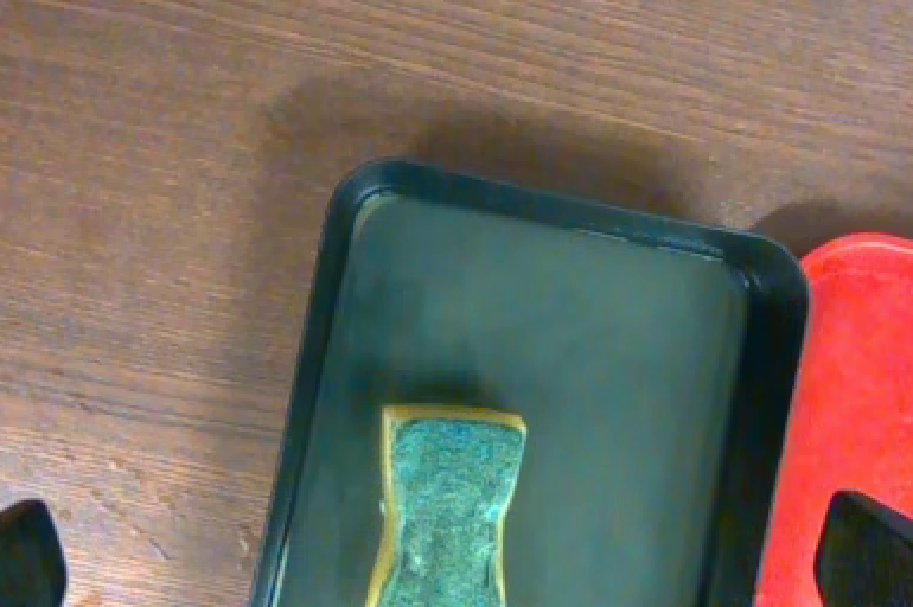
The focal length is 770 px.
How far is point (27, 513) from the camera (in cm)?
8.9
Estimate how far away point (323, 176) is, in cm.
32.9
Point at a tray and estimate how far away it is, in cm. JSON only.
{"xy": [603, 321], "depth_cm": 32.9}
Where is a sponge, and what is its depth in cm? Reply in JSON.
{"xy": [451, 446], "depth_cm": 29.6}
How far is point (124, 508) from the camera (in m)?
0.315
